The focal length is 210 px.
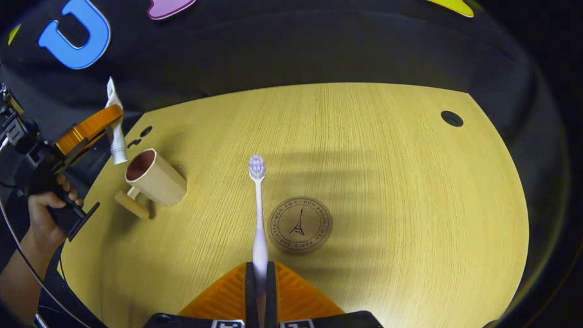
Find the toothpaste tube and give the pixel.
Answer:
[116, 130]

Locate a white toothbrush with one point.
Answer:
(259, 214)

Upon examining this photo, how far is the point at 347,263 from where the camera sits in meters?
0.228

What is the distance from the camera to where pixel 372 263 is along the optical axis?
0.221m

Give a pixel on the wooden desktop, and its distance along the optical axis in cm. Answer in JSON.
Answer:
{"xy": [386, 150], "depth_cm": 33.9}

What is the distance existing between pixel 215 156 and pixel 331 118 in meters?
0.257

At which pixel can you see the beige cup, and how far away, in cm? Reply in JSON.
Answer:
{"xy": [155, 176], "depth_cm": 28.9}

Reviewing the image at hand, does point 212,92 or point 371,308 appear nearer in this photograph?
point 371,308

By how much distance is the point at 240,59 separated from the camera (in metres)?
0.430

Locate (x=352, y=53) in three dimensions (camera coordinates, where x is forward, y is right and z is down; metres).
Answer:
(0.392, 0.149, -0.277)

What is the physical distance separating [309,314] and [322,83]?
542mm

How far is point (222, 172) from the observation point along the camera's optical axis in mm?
372

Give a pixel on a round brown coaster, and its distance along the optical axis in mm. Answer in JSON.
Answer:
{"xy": [300, 223], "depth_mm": 276}

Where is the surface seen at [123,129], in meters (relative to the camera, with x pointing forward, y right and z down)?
(0.629, -0.669, -0.174)

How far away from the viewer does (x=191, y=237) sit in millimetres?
286

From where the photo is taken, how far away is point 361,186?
0.988 feet

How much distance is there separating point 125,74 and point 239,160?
1.569 feet

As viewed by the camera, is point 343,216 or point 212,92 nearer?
point 343,216

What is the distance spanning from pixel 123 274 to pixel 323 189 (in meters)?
0.415

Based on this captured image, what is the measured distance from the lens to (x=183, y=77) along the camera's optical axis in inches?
18.83

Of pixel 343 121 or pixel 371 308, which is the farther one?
pixel 343 121

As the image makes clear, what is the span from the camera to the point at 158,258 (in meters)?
0.264
